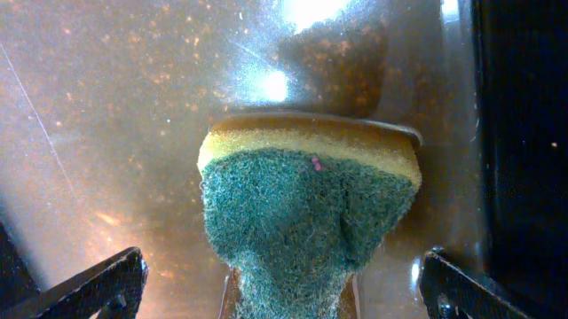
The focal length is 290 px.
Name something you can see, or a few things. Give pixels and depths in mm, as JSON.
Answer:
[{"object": "sponge", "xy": [310, 204], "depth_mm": 75}]

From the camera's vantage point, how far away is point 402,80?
0.078 m

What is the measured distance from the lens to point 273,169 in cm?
7.4

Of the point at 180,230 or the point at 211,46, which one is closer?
the point at 211,46

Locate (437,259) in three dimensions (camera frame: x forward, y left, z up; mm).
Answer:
(85, -46, -30)

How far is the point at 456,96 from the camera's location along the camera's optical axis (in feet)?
0.253

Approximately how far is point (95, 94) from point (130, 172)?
27mm

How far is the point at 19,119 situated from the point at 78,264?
0.197 ft

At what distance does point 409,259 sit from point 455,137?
42 millimetres

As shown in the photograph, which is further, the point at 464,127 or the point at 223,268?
the point at 223,268

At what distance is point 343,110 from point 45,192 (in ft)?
0.366

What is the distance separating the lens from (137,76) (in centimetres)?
8.8

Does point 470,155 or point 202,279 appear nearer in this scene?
point 470,155

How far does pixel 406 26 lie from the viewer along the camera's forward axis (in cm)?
7.4

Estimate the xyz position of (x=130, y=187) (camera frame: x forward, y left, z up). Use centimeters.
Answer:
(10.1, 5.3, -1.0)

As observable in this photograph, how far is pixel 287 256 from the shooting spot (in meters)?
0.080

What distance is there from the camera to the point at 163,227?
104mm

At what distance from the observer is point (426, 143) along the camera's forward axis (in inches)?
3.24
